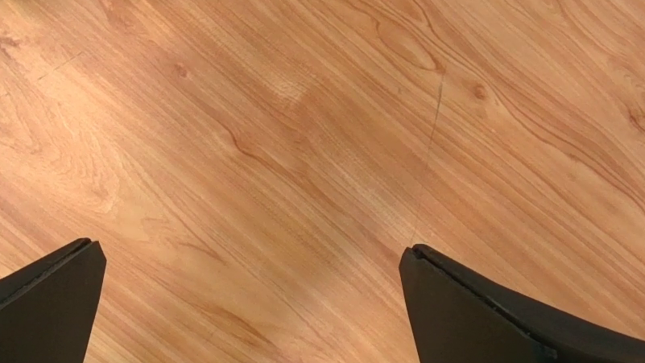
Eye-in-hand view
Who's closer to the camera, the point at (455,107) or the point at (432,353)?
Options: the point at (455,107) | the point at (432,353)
the point at (432,353)
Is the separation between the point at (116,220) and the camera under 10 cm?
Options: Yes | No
No
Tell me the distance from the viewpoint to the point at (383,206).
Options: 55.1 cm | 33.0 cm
33.0 cm
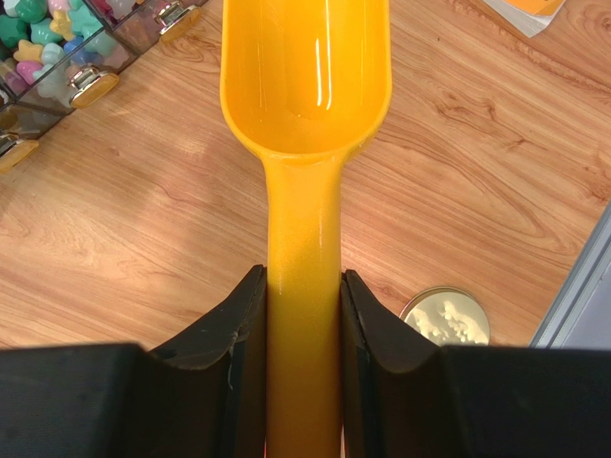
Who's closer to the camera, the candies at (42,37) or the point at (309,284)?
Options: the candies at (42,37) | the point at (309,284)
the point at (309,284)
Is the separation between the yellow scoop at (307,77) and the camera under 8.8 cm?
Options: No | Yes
No
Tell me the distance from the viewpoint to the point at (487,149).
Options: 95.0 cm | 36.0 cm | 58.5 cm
36.0 cm
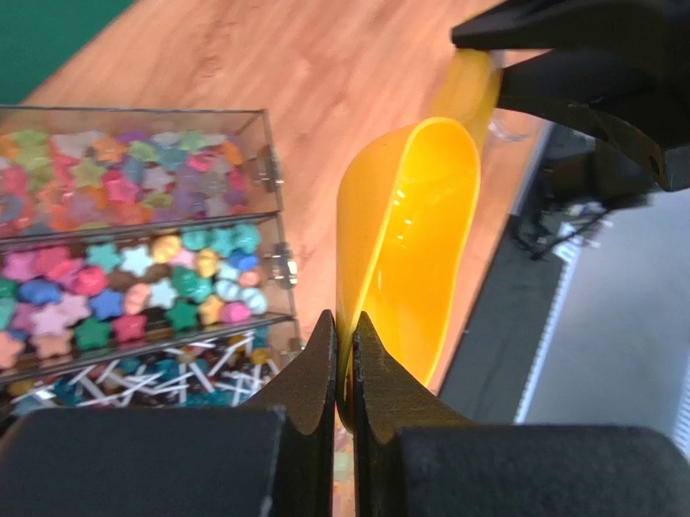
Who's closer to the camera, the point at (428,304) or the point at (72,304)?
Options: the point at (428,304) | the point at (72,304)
the point at (428,304)
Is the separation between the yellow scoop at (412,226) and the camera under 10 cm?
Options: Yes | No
No
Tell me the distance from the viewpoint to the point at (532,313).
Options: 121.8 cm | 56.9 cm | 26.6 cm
56.9 cm
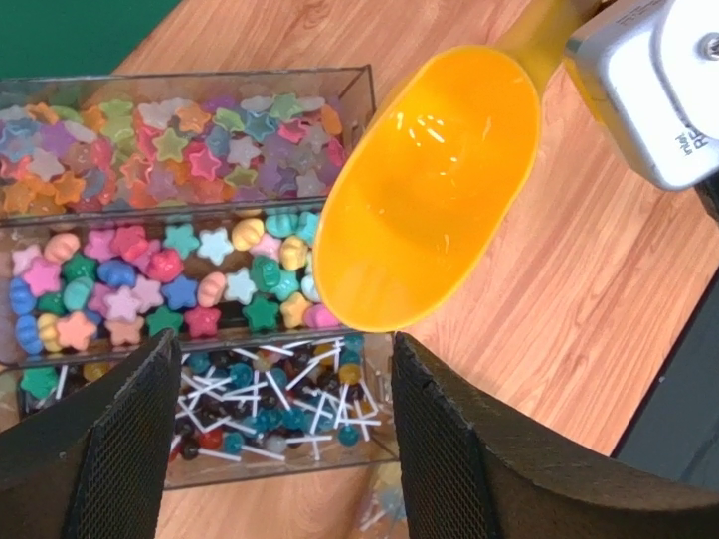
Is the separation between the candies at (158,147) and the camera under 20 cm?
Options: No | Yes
No
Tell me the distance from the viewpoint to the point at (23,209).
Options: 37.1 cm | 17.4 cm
37.1 cm
